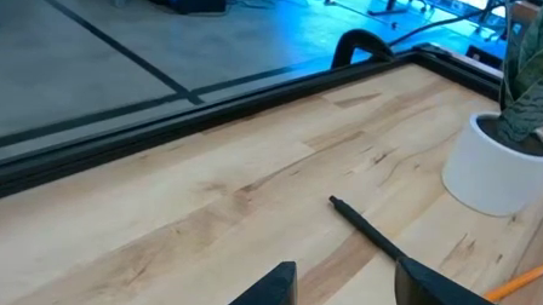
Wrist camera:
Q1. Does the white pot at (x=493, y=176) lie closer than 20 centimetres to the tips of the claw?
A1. No.

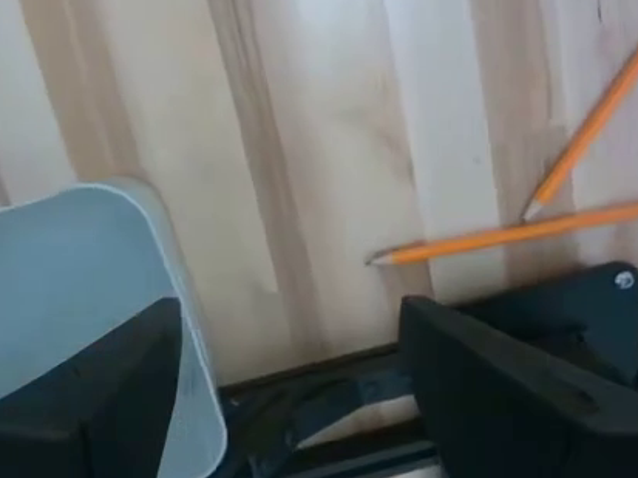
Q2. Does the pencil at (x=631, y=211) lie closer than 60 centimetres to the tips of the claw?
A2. Yes.

